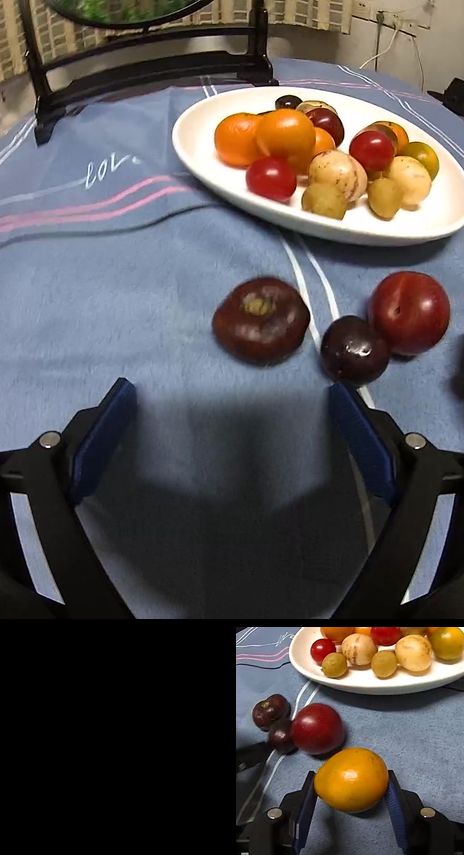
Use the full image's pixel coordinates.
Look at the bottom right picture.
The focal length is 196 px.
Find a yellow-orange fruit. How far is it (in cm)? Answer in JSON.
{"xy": [351, 778], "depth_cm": 9.4}
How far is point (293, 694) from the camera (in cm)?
20.7
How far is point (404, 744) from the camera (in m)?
0.15
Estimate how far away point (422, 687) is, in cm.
14.4
